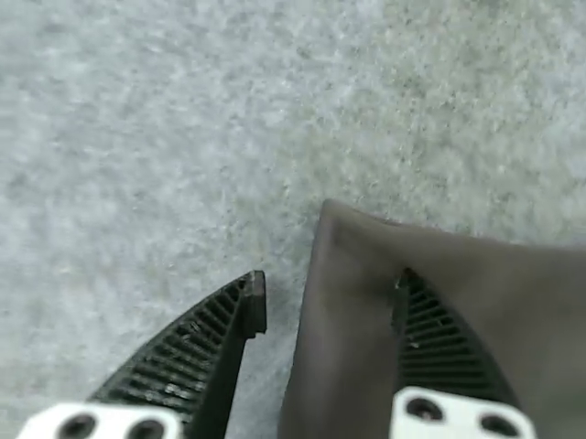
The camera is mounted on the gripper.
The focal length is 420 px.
Q1. Tell me how far into the scene the point at (39, 262) sits, measured from the camera. Give it in centimetres.
A1. 12

Q2. Tell me how far into the scene the point at (530, 390) sits, measured from the camera. Give it in centimetres.
A2. 14

Q3. Tell me how far into the scene the point at (123, 375) sits, measured from the camera. Give it in centimetres.
A3. 8

Q4. Tell me how far into the scene the point at (52, 212) sits, measured from the camera. Give it in centimetres.
A4. 12

Q5. Tell me how far into the scene the point at (433, 122) sits, measured from the camera. Give it in centimetres.
A5. 13

Q6. Tell me how far into the scene the point at (309, 85) sits, measured from the camera. Give it in centimetres.
A6. 13

Q7. distance camera the point at (50, 338)
Give it in centimetres.
A7. 13

Q8. If you stretched a string from the point at (39, 262) straight to the point at (433, 122), how long would it be? Give it in centimetres.
A8. 13

